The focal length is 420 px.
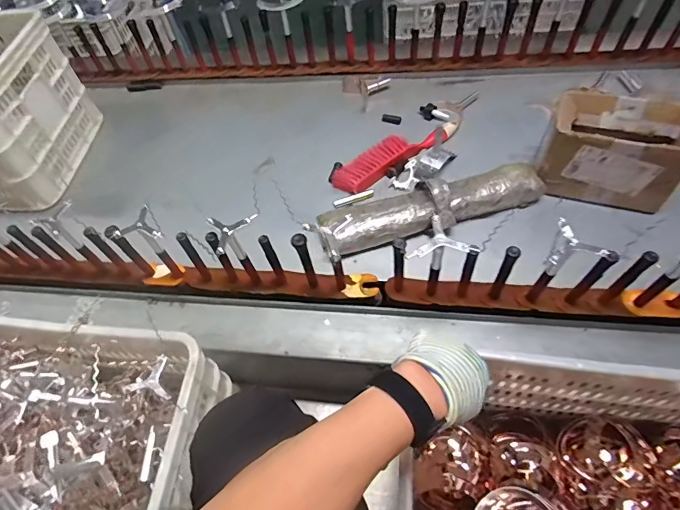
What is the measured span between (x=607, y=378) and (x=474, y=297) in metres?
0.208

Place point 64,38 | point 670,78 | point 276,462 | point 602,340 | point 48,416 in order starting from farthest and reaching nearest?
1. point 64,38
2. point 670,78
3. point 602,340
4. point 48,416
5. point 276,462

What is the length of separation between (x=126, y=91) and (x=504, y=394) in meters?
1.136

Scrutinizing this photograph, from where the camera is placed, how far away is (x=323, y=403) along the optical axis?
81.4 centimetres

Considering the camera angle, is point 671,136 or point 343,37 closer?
point 671,136

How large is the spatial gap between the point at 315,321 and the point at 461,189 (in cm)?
35.1

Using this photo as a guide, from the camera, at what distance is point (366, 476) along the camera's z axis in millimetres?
327

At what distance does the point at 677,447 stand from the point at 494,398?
24.4 centimetres

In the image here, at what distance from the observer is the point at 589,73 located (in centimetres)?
89.4

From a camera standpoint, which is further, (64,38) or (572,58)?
(64,38)

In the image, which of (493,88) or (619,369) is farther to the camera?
(493,88)

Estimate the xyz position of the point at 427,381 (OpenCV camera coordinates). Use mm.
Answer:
(75, 110, 374)

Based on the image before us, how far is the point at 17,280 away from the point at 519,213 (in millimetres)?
992

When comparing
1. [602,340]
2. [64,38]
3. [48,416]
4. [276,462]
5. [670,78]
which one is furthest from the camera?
[64,38]

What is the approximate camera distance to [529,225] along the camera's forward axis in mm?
828

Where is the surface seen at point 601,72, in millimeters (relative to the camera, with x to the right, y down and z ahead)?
(522, -365, 883)

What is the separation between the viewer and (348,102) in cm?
101.5

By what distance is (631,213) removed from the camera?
75.0cm

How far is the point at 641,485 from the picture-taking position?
0.612 metres

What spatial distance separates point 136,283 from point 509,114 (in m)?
0.827

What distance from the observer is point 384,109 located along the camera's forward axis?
0.970 metres

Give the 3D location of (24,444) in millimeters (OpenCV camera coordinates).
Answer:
(-373, 224, 479)

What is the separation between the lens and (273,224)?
0.887m
